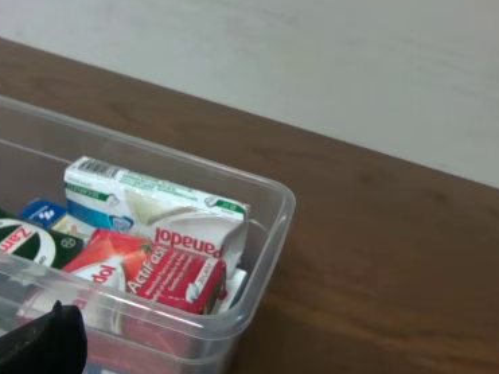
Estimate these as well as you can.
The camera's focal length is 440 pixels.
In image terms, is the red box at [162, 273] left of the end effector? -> Yes.
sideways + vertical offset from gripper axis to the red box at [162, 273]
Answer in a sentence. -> To center the red box at [162, 273] on the tool axis, the gripper moves 8 centimeters left and 8 centimeters down.
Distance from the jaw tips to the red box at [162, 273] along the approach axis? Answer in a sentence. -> Along the gripper's pointing direction, the red box at [162, 273] lies ahead of the fingertips by 13 centimeters.
